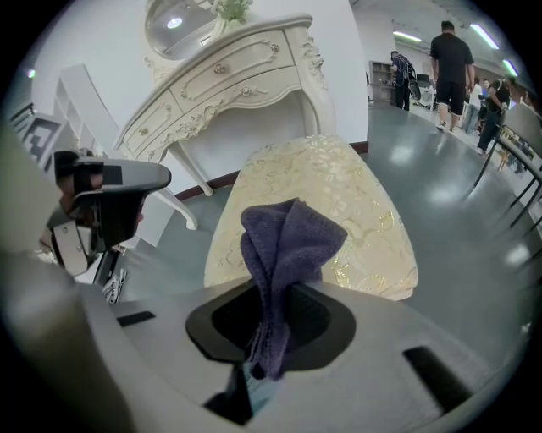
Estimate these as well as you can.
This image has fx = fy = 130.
* **sensor-to-dark blue cloth at 284,246 distance:** 10cm
* **sensor-to-spot at pixel 373,132 distance:** 106cm
* **sensor-to-spot at pixel 373,125 distance:** 118cm
* **sensor-to-spot at pixel 301,285 distance:** 8cm
* **sensor-to-spot at pixel 301,317 distance:** 7cm
* **sensor-to-spot at pixel 323,222 distance:** 10cm
